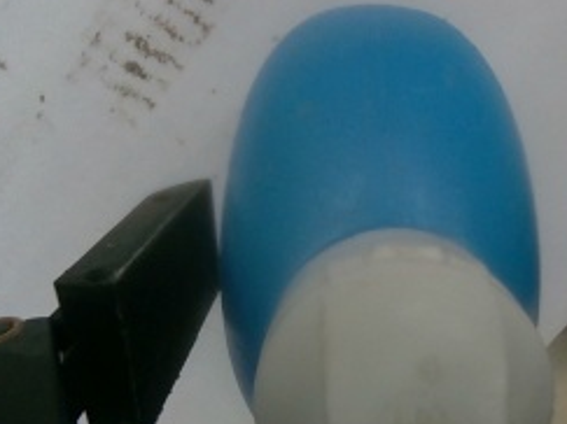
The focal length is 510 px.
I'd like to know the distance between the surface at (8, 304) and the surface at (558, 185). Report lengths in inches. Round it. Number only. 11
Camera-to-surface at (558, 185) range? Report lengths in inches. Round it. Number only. 9
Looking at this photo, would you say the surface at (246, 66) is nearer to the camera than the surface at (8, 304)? yes
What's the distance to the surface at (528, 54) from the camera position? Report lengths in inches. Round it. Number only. 9
